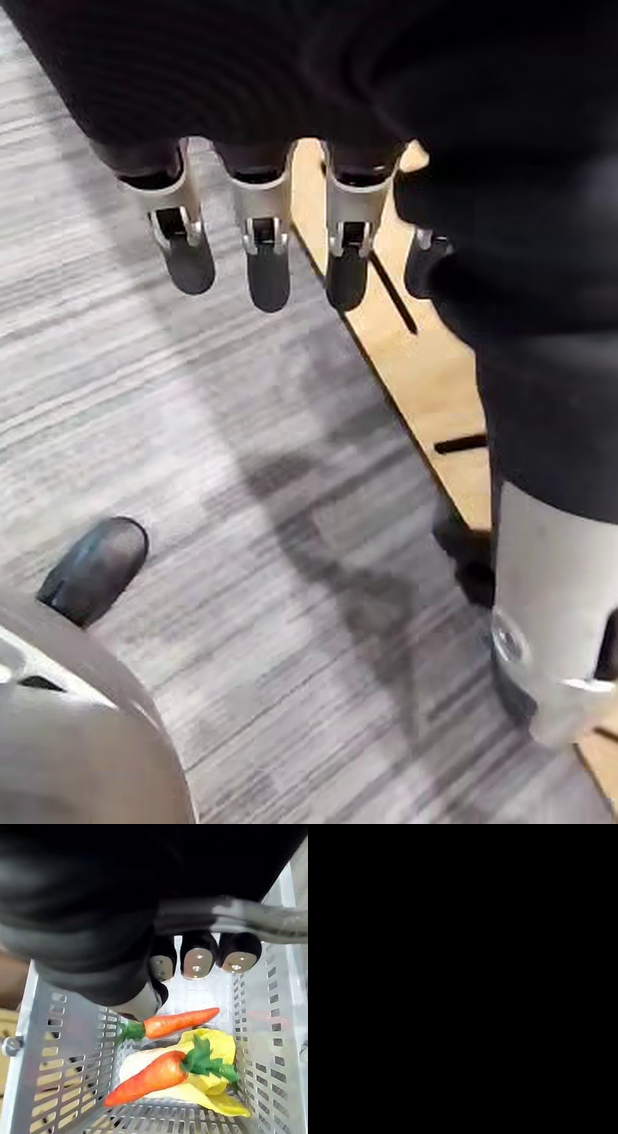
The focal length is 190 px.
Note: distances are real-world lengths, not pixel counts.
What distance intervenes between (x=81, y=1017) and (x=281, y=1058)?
0.742 ft

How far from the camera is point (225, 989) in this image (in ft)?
1.063

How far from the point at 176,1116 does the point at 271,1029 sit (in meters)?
0.176

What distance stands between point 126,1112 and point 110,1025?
0.130m

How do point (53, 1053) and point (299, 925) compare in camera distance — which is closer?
point (299, 925)

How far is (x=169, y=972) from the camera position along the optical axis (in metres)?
0.100

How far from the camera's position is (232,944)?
8.2cm

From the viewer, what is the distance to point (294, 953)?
0.512ft

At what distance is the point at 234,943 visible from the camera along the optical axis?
81 mm

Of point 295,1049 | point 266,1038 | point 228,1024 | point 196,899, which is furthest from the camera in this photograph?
point 228,1024

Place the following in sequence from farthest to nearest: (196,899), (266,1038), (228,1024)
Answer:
1. (228,1024)
2. (266,1038)
3. (196,899)

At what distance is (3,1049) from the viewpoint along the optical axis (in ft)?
0.554

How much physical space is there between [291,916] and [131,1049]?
31.2cm

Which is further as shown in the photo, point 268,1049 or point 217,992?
point 217,992

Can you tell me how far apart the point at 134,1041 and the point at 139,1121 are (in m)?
0.119

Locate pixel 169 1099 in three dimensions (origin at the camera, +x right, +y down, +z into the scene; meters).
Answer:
(0.024, 0.182, 0.287)

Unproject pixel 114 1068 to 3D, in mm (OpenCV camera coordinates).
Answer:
(-67, 150, 325)

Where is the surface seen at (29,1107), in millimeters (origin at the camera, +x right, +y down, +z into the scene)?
(-117, 119, 179)

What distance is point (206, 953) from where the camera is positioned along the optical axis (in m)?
0.083

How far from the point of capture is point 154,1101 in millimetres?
287

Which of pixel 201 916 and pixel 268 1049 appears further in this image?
pixel 268 1049

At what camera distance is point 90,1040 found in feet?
0.897

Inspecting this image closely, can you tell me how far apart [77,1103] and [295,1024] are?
262 millimetres
